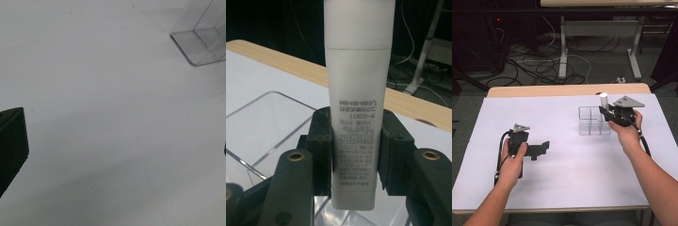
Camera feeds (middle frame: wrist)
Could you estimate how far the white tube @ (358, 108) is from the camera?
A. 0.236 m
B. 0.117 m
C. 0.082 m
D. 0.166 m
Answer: C. 0.082 m
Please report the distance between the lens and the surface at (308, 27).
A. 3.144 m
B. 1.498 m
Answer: B. 1.498 m
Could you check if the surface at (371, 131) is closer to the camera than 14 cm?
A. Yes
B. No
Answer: A. Yes
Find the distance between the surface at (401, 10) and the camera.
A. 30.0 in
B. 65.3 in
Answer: B. 65.3 in
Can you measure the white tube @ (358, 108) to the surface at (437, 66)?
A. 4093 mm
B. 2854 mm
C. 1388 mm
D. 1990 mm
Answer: D. 1990 mm
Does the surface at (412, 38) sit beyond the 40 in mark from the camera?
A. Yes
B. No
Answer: A. Yes
